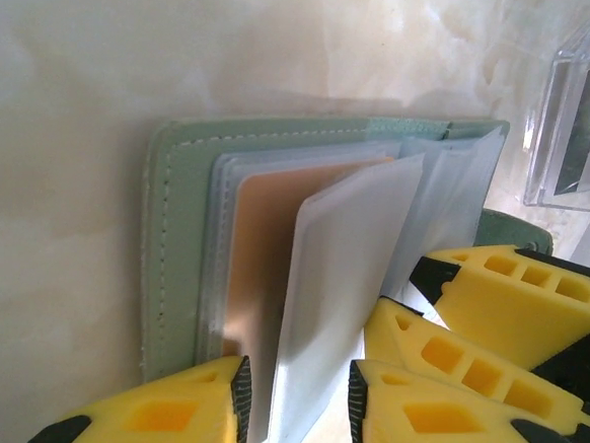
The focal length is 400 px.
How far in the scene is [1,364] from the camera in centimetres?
6.6

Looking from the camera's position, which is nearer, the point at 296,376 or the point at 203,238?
the point at 203,238

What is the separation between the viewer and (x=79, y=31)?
5.5 cm

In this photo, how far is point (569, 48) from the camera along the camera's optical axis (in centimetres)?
18.9

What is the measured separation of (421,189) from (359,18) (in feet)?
0.18

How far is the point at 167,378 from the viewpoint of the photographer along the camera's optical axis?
7.7 centimetres

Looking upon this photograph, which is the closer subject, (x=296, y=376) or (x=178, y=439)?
(x=178, y=439)

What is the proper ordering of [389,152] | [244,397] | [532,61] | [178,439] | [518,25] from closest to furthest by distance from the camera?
[178,439]
[244,397]
[389,152]
[518,25]
[532,61]

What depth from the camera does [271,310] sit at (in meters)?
0.10

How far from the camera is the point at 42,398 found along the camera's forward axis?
0.242 ft

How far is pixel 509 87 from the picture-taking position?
6.45 inches

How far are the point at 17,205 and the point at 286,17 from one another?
0.185ft

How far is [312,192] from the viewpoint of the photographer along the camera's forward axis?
0.296 feet

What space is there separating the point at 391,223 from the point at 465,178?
0.05m

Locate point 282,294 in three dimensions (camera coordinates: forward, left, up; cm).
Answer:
(9.9, 0.3, -1.8)

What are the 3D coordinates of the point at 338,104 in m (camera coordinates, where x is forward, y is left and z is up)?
(0.097, -0.010, 0.028)

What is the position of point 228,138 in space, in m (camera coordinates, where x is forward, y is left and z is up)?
(0.074, 0.012, 0.015)

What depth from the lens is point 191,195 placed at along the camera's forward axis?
0.07 m

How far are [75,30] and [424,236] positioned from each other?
122 mm

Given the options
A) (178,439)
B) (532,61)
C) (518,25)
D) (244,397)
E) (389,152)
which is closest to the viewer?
(178,439)

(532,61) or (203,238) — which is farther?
(532,61)

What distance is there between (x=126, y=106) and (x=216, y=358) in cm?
5.6

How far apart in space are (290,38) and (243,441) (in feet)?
0.28
